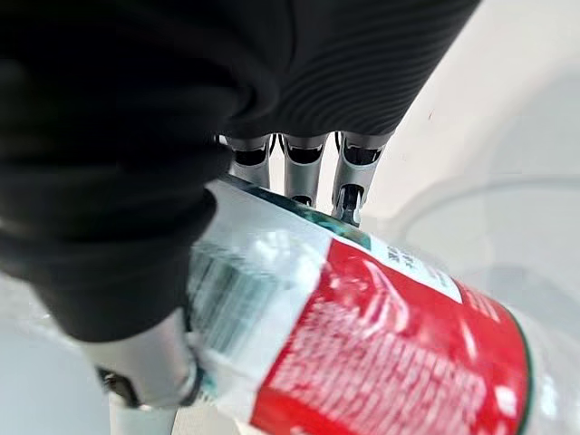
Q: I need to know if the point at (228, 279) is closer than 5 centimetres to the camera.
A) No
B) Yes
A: A
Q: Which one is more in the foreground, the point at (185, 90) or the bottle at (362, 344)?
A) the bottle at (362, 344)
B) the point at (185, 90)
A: B
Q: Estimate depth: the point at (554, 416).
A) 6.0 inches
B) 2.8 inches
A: B
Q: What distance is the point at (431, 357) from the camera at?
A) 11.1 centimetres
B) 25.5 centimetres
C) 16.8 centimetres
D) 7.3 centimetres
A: D
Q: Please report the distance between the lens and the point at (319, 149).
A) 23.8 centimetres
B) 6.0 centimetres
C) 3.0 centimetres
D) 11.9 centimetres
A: D
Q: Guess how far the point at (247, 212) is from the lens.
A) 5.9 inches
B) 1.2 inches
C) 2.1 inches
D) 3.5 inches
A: D
